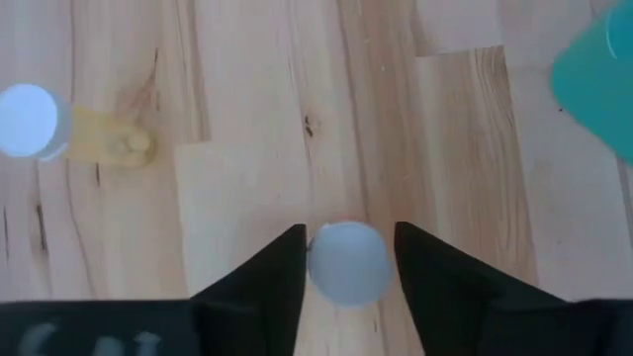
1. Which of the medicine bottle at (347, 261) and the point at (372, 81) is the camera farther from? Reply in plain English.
The point at (372, 81) is further away.
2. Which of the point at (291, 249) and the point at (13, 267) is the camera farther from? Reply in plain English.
The point at (13, 267) is further away.
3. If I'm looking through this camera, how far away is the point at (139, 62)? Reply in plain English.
That's 17.6 cm.
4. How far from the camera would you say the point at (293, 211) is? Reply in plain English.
Somewhere near 16.5 cm.
